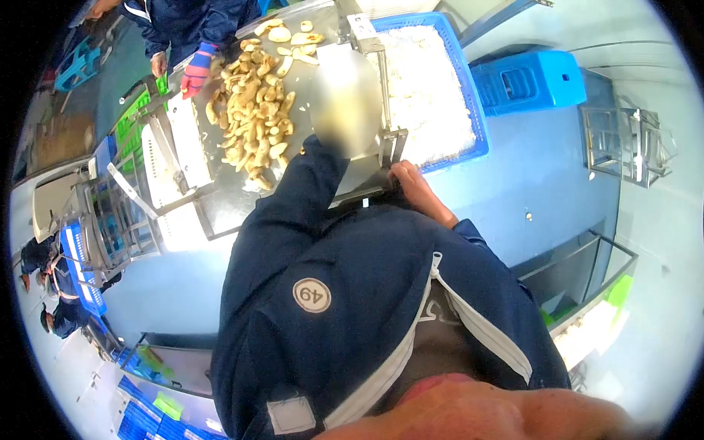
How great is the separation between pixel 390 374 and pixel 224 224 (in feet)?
2.149

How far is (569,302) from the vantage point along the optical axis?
1.437 metres

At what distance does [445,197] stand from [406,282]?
138.6cm

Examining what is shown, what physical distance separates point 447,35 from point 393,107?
364mm

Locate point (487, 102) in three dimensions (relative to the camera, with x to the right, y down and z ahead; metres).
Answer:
(0.709, -0.633, 0.971)

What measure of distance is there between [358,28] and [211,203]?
59.4 cm

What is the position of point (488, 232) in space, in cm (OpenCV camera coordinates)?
(100.0, 9.4, 150.9)

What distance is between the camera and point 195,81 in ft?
1.394

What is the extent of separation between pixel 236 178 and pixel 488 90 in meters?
1.198

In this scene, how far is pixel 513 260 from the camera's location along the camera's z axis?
1487 mm

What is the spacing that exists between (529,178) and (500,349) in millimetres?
1639

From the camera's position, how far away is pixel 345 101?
47.8 centimetres

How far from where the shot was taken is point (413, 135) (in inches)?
29.31

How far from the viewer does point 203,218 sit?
2.033 feet

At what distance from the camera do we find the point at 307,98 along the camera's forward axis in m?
0.525

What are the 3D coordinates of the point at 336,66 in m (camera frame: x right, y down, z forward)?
(-0.044, -0.364, 0.469)

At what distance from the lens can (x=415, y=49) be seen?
0.632 metres

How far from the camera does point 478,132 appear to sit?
0.715m
